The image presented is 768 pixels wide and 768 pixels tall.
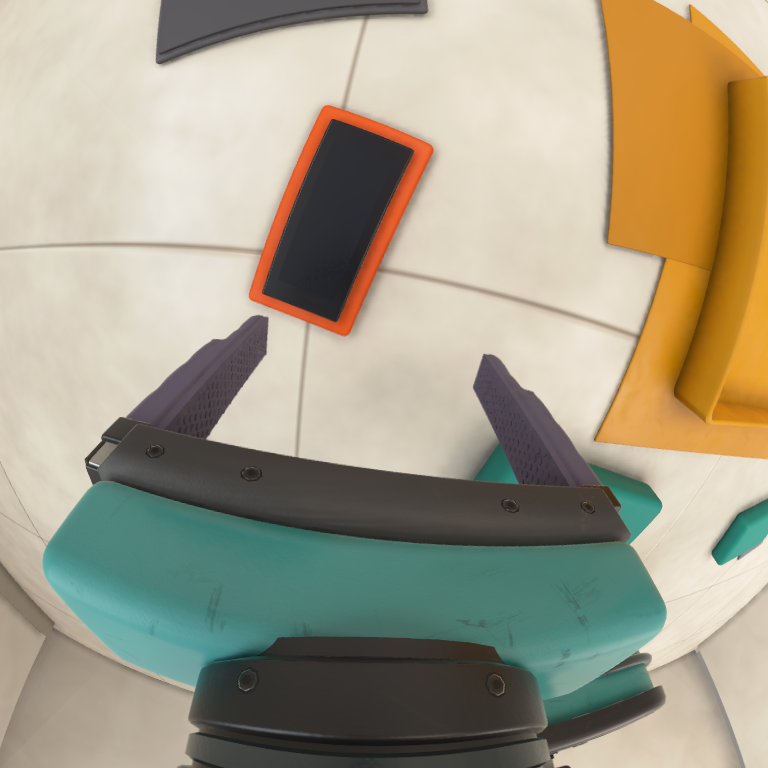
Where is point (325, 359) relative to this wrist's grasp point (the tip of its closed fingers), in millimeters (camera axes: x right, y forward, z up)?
(-42, 80, 2)

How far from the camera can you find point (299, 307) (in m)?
0.25

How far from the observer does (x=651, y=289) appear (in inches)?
10.08

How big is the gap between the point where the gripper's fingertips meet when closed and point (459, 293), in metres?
0.10

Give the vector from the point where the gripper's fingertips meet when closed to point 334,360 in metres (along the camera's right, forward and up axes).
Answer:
(-0.035, 0.080, 0.001)

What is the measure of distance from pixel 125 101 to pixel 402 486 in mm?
361

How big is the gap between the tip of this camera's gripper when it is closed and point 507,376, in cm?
7.8

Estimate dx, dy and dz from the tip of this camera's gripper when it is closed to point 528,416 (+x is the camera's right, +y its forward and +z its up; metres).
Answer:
(0.068, -0.064, -0.033)

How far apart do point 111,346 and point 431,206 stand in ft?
1.05

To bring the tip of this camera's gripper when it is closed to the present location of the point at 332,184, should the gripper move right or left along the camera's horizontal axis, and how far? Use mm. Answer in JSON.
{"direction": "left", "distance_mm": 29}

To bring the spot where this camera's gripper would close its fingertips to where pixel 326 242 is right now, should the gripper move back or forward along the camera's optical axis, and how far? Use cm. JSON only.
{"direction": "forward", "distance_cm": 2.2}

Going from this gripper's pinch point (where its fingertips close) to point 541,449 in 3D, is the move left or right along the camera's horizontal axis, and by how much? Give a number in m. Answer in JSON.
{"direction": "right", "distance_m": 0.067}

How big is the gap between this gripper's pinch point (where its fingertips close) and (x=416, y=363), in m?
0.09

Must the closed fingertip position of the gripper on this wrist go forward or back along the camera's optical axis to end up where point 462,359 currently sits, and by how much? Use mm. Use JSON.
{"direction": "forward", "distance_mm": 81}

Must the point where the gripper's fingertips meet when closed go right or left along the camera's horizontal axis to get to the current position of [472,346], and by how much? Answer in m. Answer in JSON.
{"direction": "right", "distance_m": 0.078}

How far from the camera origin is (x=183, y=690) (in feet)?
3.11

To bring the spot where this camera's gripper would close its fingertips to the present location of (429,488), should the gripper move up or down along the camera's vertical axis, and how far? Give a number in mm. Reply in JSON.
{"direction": "down", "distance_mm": 42}

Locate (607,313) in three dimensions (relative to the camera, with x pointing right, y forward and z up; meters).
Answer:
(0.200, 0.268, 0.063)

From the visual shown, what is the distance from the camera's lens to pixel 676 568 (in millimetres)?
506

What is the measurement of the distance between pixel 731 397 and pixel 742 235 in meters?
0.22
